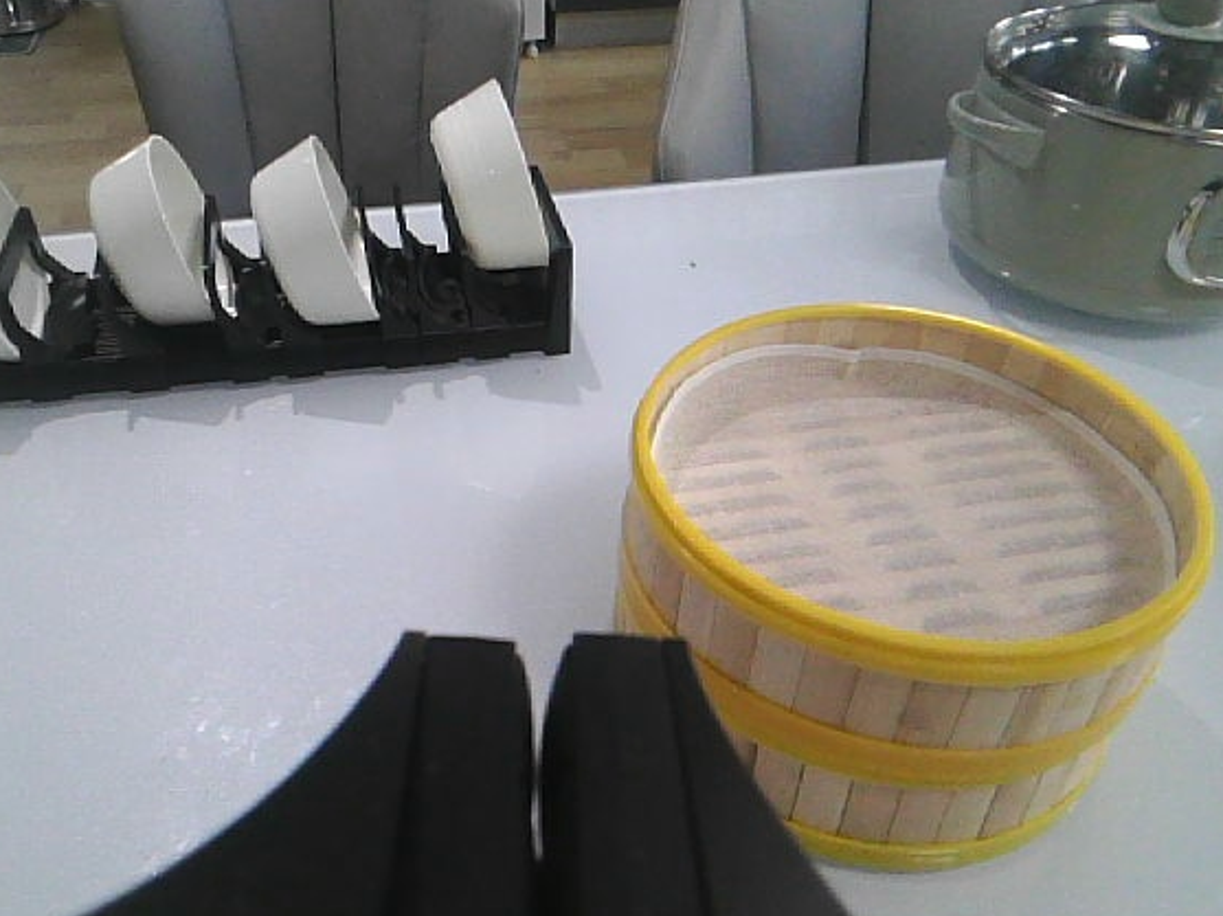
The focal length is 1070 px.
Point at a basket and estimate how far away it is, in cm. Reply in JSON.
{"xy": [921, 541], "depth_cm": 43.9}
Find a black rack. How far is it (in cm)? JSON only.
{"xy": [446, 310], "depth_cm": 71.1}
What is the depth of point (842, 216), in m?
0.868
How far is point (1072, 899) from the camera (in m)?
0.419
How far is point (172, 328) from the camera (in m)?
0.676
